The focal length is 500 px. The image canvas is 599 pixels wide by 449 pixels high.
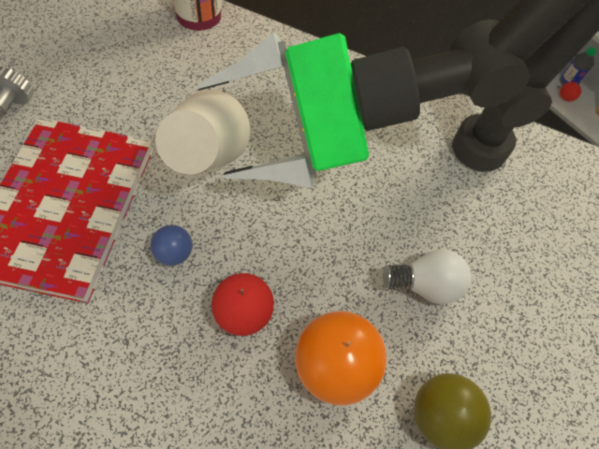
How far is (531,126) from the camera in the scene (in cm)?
66.5

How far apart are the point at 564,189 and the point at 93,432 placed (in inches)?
23.14

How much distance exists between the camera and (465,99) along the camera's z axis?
0.68 m

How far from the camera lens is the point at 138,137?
0.61m

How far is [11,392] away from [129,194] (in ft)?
0.74

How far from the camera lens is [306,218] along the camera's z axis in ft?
1.88

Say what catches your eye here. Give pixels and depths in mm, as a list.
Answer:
- bulb [431,276]: 496 mm
- book [66,207]: 538 mm
- cup [203,133]: 457 mm
- ball [452,412]: 419 mm

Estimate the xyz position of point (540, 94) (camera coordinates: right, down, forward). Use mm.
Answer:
(245, -133, 510)

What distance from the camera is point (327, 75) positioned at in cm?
45.8

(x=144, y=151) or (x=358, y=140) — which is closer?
(x=358, y=140)

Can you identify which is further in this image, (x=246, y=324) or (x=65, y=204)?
(x=65, y=204)

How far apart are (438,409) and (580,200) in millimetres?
348

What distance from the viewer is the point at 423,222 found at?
22.90 inches

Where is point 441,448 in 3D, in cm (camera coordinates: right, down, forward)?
(12.3, 19.4, 43.4)

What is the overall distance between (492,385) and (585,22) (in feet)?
1.15

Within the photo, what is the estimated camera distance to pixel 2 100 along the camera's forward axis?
0.58 metres

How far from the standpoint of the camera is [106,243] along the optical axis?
0.52m
